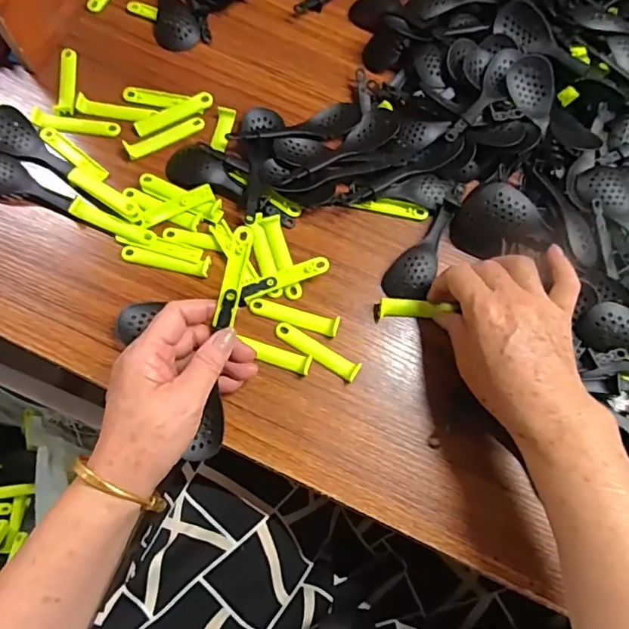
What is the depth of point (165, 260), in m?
0.442
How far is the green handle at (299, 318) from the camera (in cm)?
43.5
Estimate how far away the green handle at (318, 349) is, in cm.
42.5
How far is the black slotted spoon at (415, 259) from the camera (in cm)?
45.6
